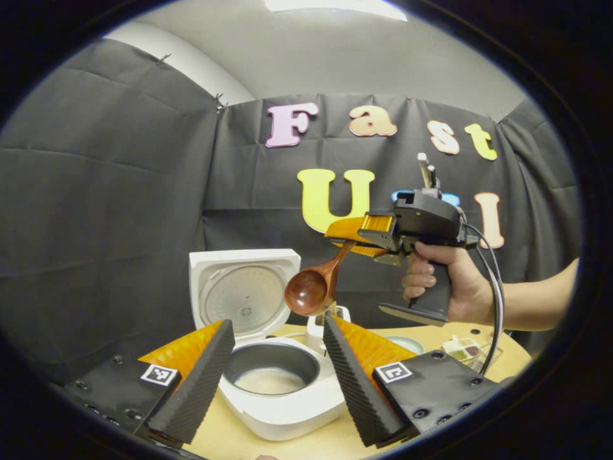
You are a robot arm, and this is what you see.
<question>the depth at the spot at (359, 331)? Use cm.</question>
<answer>Roughly 12.0 cm</answer>
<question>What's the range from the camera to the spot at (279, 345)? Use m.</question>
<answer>Roughly 0.462 m</answer>
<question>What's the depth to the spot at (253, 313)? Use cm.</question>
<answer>Roughly 45.3 cm</answer>
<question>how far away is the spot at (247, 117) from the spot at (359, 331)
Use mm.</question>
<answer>Roughly 1331 mm</answer>
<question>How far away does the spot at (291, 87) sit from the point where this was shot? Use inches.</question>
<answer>Roughly 85.4 in</answer>
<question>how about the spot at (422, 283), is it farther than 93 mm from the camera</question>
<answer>Yes</answer>
